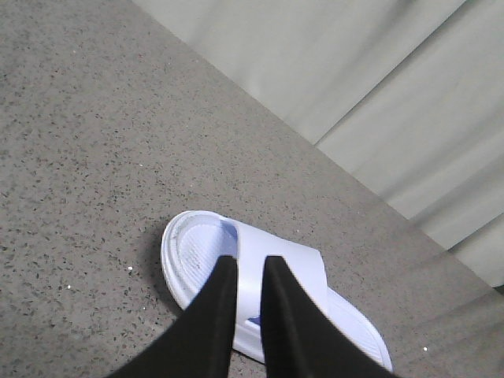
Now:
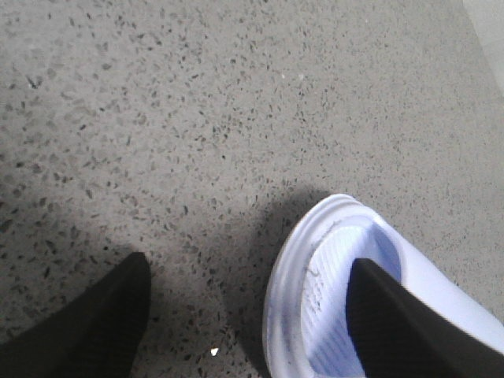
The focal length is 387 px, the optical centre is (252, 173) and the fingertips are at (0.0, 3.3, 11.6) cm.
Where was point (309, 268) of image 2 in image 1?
[181, 247]
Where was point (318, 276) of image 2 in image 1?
[192, 251]
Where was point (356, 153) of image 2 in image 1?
[206, 195]
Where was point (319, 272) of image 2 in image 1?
[192, 249]
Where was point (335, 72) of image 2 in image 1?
[175, 156]
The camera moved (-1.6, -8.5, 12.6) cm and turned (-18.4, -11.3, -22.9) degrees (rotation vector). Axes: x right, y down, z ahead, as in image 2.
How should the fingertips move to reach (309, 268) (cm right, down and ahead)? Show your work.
Match in image 1: (181, 247)
Lens distortion: small
Corrected for the turn = (181, 247) rotated by (18.4, 11.3, 22.9) degrees = (259, 106)
Disparity in y = 106 - 268 = -162 px
Pixels from centre = 106 - 173 = -67 px
Depth = (focal length * move down - pixels from centre * move ahead) / disparity = (387 * (-8.5) - (-67) * 12.6) / (-162) = (-3289.5 - (-844.2)) / (-162) = -2445.3 / (-162) = 15.1 cm
Right of the camera = (x - centre x) * depth / focal length = (309 - 252) * 15.1 / 387 = 2.2 cm
Down from the camera = (y - centre y) * depth / focal length = (268 - 173) * 15.1 / 387 = 3.7 cm
Offset = (right, down, depth) - fingertips = (2.2, 3.7, 15.1) - (0.0, 3.3, 11.6) = (2.2, 0.4, 3.5) cm
If I closed now, would that point be between the fingertips? no
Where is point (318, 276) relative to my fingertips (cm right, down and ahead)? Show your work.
Match in image 1: (192, 251)
Lens distortion: small
Corrected for the turn = (192, 251) rotated by (18.4, 11.3, 22.9) degrees = (267, 114)
Disparity in y = 114 - 276 = -162 px
Pixels from centre = 114 - 173 = -59 px
Depth = (focal length * move down - pixels from centre * move ahead) / disparity = (387 * (-8.5) - (-59) * 12.6) / (-162) = (-3289.5 - (-743.4)) / (-162) = -2546.1 / (-162) = 15.7 cm
Right of the camera = (x - centre x) * depth / focal length = (318 - 252) * 15.7 / 387 = 2.7 cm
Down from the camera = (y - centre y) * depth / focal length = (276 - 173) * 15.7 / 387 = 4.2 cm
Offset = (right, down, depth) - fingertips = (2.7, 4.2, 15.7) - (0.0, 3.3, 11.6) = (2.7, 0.9, 4.1) cm
If I closed now, would that point be between the fingertips? no
